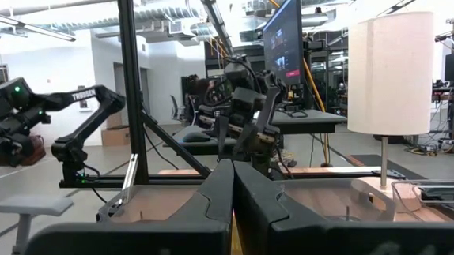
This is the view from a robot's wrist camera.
1. Work out how long the white cylinder at pixel <391, 43> is. Spell it out.
Twenty-four centimetres
2. Estimate how far the white cylinder at pixel <391, 43> lies from the monitor at pixel <283, 41> in the physical scene. Spell it out.
Seventy-two centimetres
3. I'm trying to tell which is farther from the camera, the white cylinder at pixel <391, 43> or the monitor at pixel <283, 41>.
The monitor
